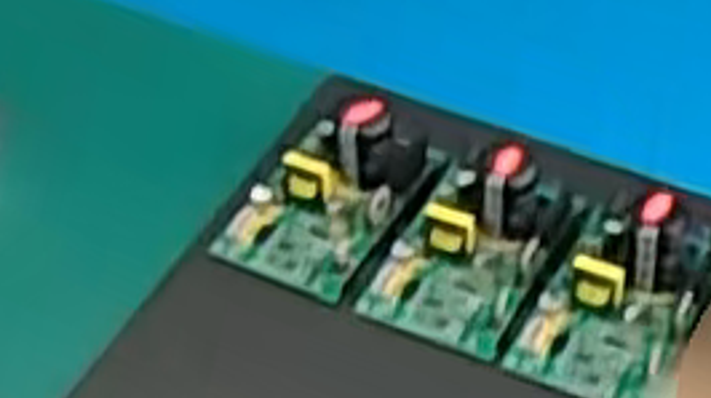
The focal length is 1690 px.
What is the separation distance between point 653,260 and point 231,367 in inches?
7.64

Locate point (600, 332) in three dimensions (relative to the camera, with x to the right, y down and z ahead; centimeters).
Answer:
(10.8, 5.9, 74.0)

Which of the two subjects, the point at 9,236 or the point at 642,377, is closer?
the point at 642,377

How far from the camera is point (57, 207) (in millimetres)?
860

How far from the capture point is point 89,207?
867mm

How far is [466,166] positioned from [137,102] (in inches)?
8.01

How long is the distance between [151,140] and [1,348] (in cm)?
14.1

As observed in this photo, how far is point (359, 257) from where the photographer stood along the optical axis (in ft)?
2.551

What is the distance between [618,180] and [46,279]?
284 mm

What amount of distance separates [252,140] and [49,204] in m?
0.109

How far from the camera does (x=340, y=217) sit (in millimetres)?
792

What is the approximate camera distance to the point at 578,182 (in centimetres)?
80.4

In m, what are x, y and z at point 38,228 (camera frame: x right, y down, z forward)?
(-0.156, 0.015, 0.851)

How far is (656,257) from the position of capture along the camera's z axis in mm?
740

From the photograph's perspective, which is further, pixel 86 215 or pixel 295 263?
pixel 86 215

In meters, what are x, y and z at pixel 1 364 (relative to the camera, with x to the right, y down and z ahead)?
(-0.168, 0.079, 0.817)

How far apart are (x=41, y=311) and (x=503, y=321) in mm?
236

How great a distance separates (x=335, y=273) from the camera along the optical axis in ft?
2.540

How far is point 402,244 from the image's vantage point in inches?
30.62

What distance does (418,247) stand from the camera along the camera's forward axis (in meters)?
0.776

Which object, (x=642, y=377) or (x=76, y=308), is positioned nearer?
(x=642, y=377)
